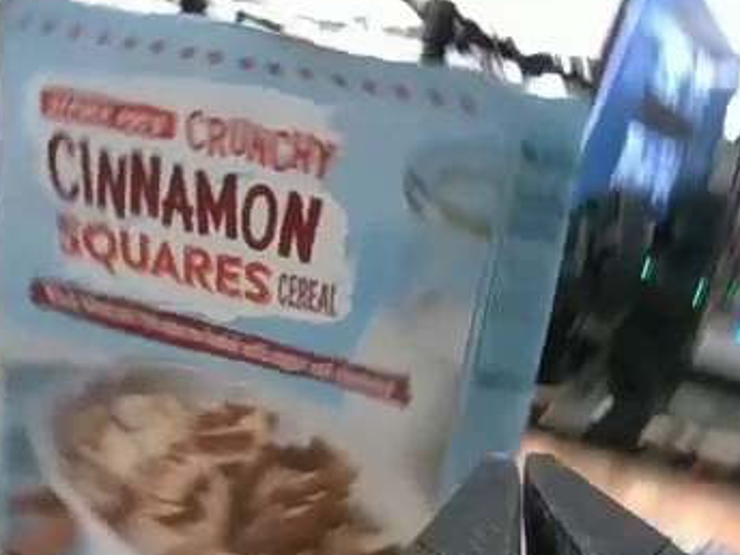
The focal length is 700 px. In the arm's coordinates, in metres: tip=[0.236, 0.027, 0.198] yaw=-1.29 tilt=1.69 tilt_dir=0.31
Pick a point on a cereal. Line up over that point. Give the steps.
Cereal: at (229, 336)
Going straight down, the gripper lands: below the image
Gap right in the image ≈ -0.094 m
Gap up in the image ≈ 0.165 m
Image right, in the arm's axes = (cos(yaw), sin(yaw)) = (cos(-1.29), sin(-1.29)) = (0.277, -0.961)
Image up, in the arm's axes = (-sin(yaw), cos(yaw)) = (0.961, 0.277)
Move = gap right · image right + gap up · image up = -0.094 · (0.277, -0.961) + 0.165 · (0.961, 0.277) = (0.133, 0.136) m
New position = tip + move = (0.236, 0.027) + (0.133, 0.136) = (0.369, 0.163) m
Length of the move = √(0.133² + 0.136²) = 0.190 m
Lined up before the move (within 0.02 m)? 0.190 ≥ 0.02, so no
